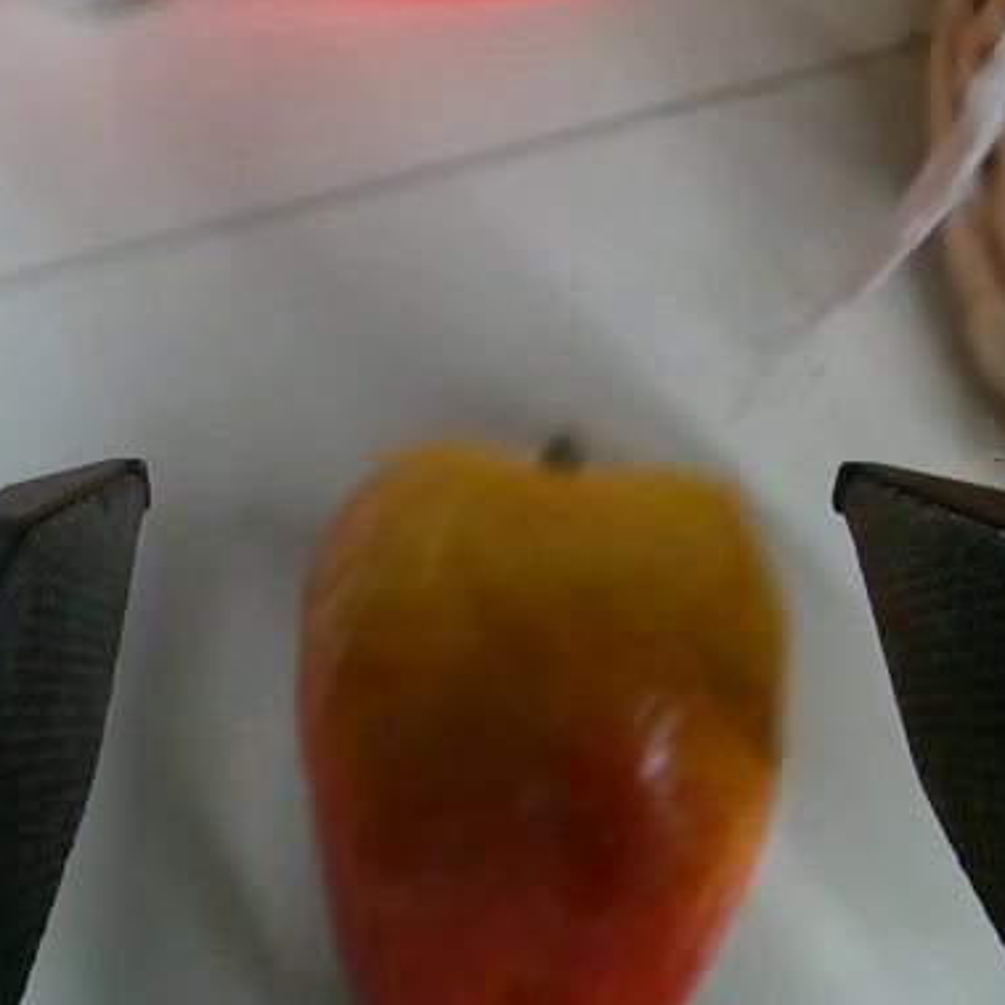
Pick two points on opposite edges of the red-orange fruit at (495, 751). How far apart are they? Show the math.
True size ≈ 4.8 cm
Opposite edges: (302, 745), (781, 761)
Apparent size = √((781 - 302)² + (761 - 745)²) = 479 px
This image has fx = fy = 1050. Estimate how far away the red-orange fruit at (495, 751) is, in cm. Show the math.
Distance = focal length × true size / apparent size = 1050 × 4.8 / 479 = 10.5 cm
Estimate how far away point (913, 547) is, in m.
0.090
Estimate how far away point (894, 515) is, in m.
0.093
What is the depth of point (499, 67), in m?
0.214
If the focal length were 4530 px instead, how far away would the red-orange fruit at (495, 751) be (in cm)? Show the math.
Distance = focal length × true size / apparent size = 4530 × 4.8 / 479 = 45.4 cm
